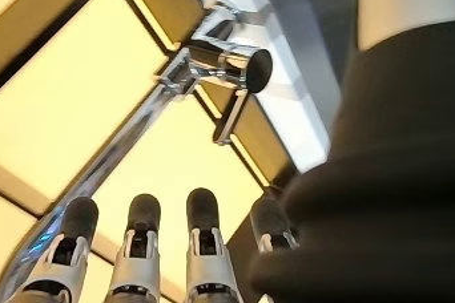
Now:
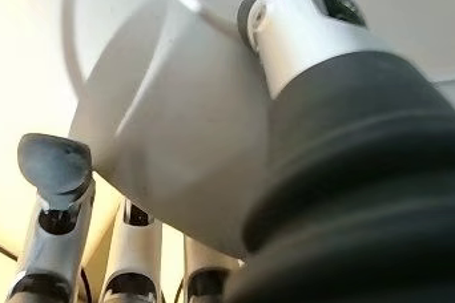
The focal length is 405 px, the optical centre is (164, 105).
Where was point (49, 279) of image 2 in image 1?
on the gripper
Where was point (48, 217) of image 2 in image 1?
on the gripper
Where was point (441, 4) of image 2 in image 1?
out of view
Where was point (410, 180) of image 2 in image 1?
on the gripper
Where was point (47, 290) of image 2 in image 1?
on the gripper
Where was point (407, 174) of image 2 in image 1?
on the gripper
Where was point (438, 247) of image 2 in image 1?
on the gripper
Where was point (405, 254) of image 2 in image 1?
on the gripper
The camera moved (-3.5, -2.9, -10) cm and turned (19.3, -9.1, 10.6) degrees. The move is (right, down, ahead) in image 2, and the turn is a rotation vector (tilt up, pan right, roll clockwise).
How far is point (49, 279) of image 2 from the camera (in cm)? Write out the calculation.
Same point in image 1: it moves with the camera, so can't triangulate
Depth ≈ 9.4 cm
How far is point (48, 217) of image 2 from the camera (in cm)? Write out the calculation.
Same point in image 1: it moves with the camera, so can't triangulate
Depth ≈ 10.4 cm
